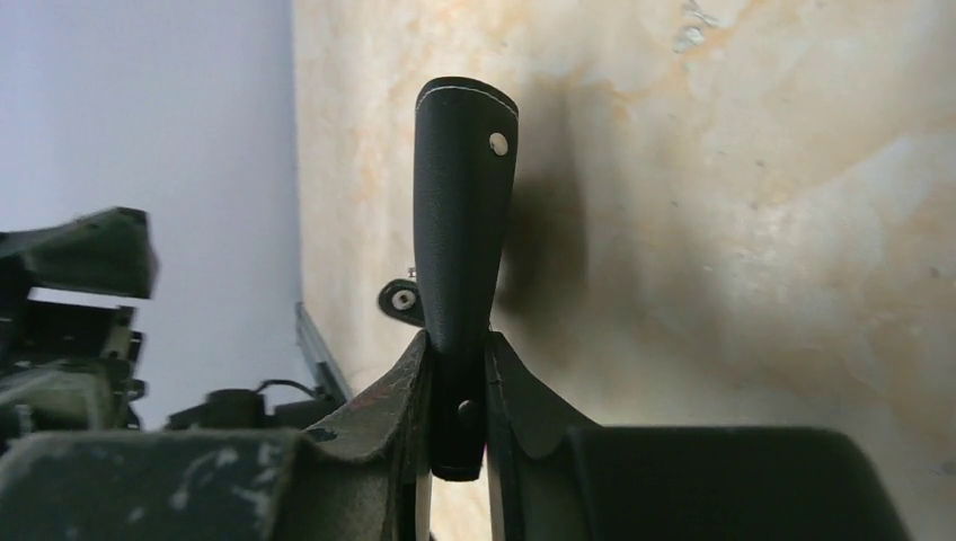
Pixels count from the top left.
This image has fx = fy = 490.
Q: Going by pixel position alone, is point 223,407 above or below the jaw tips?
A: below
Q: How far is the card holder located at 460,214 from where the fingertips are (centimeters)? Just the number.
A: 4
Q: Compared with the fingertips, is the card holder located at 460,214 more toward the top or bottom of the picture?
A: top
